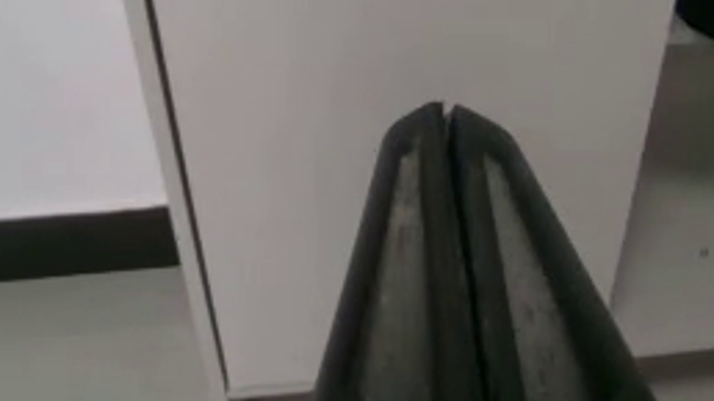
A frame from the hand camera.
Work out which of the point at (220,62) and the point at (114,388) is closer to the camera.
point at (220,62)
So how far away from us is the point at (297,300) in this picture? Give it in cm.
52.6
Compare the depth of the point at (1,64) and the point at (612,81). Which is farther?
point at (1,64)
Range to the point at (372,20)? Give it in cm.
41.2
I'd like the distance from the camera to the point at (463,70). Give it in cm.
43.5
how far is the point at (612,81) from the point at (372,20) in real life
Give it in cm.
12.8
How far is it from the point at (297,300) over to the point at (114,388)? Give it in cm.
32.6
